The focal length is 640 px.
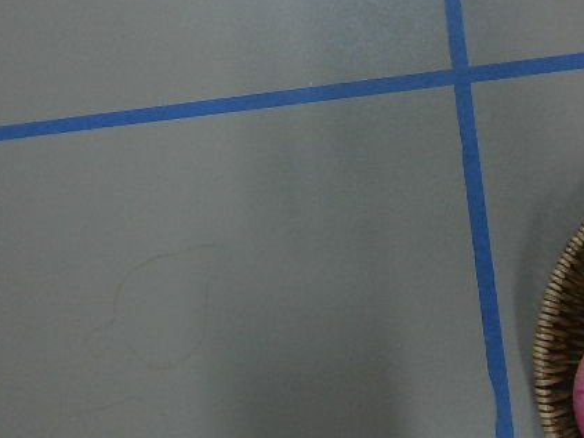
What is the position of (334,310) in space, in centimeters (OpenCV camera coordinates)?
(2.6, 5.5, 38.4)

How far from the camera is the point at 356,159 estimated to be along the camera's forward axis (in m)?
0.39

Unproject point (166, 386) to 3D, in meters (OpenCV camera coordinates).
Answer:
(-0.077, 0.102, 0.400)

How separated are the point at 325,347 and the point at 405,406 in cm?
5.7

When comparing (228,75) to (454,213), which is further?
(228,75)

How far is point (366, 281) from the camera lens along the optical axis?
383mm

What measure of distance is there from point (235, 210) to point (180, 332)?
8.2 centimetres

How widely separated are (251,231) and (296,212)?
0.03 metres

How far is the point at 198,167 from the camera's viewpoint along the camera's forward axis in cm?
41.1

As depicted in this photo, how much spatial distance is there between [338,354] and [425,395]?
5.5cm

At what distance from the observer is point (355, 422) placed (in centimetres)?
37.5

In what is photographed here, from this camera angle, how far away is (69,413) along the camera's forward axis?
41.0 cm

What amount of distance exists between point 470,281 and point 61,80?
0.30 metres

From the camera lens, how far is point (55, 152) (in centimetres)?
43.2

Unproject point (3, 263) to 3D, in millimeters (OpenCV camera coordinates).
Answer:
(-190, 29, 430)

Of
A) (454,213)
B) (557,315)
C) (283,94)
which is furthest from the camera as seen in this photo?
(283,94)

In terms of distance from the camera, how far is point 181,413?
39.6 centimetres

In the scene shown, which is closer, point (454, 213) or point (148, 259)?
point (454, 213)

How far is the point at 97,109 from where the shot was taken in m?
0.43

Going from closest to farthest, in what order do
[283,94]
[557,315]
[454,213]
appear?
[557,315]
[454,213]
[283,94]

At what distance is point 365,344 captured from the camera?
1.243 ft

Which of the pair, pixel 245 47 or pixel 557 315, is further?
pixel 245 47

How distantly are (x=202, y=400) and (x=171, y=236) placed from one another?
0.10 m
